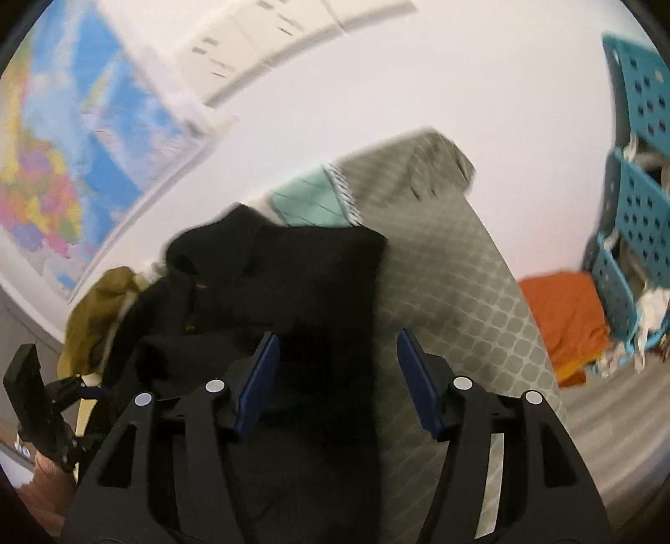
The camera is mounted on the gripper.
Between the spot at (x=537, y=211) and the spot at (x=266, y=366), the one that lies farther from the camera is the spot at (x=537, y=211).
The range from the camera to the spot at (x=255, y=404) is 7.9cm.
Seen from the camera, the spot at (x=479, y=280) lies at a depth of 15.8cm.
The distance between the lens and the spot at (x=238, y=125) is 25.2cm.
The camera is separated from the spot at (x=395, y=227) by 23.3cm.
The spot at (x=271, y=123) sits 25.5cm from the camera.
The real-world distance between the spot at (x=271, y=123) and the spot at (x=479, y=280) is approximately 26.4cm.
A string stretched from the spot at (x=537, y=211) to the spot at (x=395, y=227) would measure 32.2cm.
